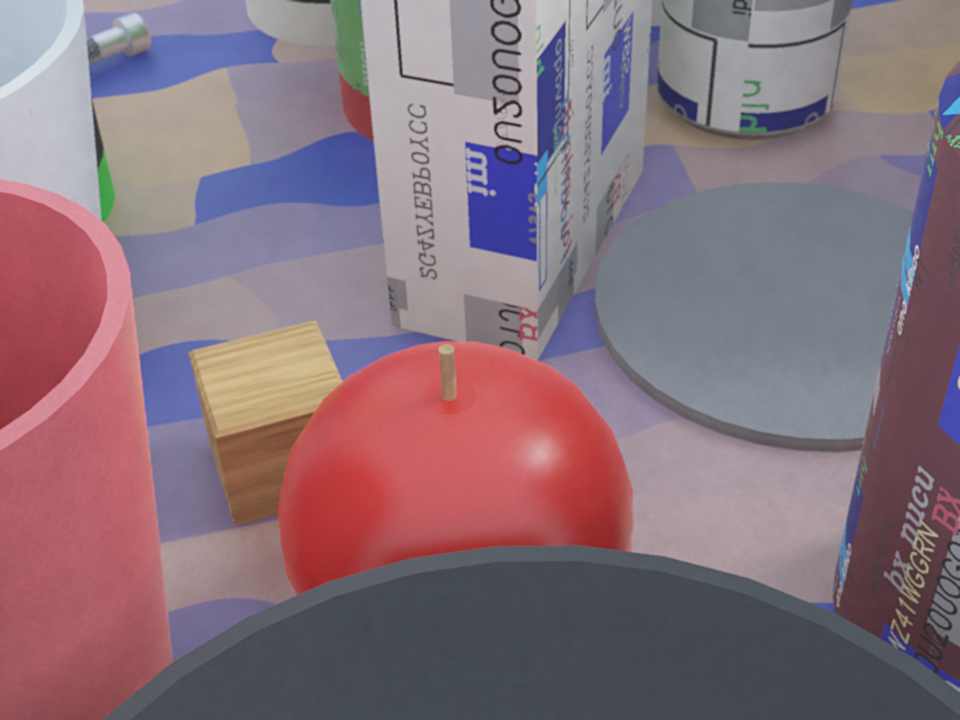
The coaster seen at x=758, y=309 to the bolt seen at x=120, y=38, how far? Answer in inches. Return JSON.

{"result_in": 9.0}

The block seen at x=260, y=409 to the point at x=537, y=348, how far? Answer in inches. Return JSON.

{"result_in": 3.0}

The point at x=361, y=424 to the point at x=535, y=70, how far? Answer in inches. Return JSON.

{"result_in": 3.4}

The point at x=191, y=49 to the point at x=474, y=14, how far? Answer in inches. Return JSON.

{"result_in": 7.9}

The point at x=475, y=205 to the point at x=185, y=642, how far? Answer in inches. Return JSON.

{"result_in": 4.3}

Tell me the distance from the camera to the block seen at x=260, y=409. Answer in inches. Return JSON.

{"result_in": 10.6}

Less than 6 inches from the camera: is that where the coaster seen at x=758, y=309 is? Return JSON.

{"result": false}

Identify whichever of the point at x=191, y=49 and the point at x=361, y=424 lies farther from the camera. Return JSON.

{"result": "point at x=191, y=49"}

